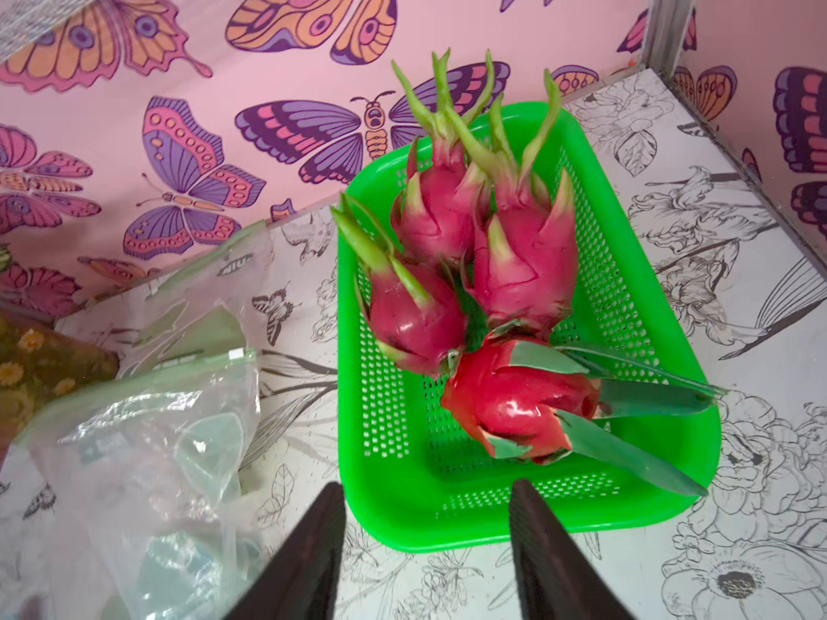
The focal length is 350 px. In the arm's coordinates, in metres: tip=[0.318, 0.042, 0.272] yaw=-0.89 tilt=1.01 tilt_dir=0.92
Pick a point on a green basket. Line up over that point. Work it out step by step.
Green basket: pixel (476, 520)
Spot straight below the gripper: (530, 509)
Error right in the image ≈ -0.028 m
Error up in the image ≈ -0.007 m
Image right, in the arm's axes = (cos(yaw), sin(yaw)) = (cos(-0.89), sin(-0.89)) = (0.629, -0.777)
Image up, in the arm's axes = (-sin(yaw), cos(yaw)) = (0.777, 0.629)
Move = error right * image right + error up * image up = -0.028 * (0.629, -0.777) + (-0.007) * (0.777, 0.629) = (-0.023, 0.017) m
New position = tip + move = (0.318, 0.042) + (-0.023, 0.017) = (0.295, 0.059) m
Distance to move = sqrt((-0.023)^2 + 0.017^2) = 0.029 m
Lined up already (within 0.02 m)? 0.029 >= 0.02, so no
